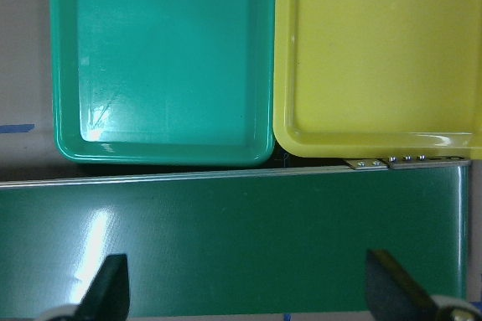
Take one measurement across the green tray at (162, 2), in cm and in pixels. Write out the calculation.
Real span ≈ 24.9 cm
Edges: (52, 41), (272, 41)
Span in the image = 272 − 52 = 220 px
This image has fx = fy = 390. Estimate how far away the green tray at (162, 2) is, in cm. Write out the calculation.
Depth = focal length × real span ÷ span in the image = 390 × 24.9 ÷ 220 = 44.1 cm
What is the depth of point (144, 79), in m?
0.46
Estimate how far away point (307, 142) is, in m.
0.43
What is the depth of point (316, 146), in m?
0.43
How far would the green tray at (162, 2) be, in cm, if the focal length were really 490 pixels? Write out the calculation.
Depth = focal length × real span ÷ span in the image = 490 × 24.9 ÷ 220 = 55.5 cm
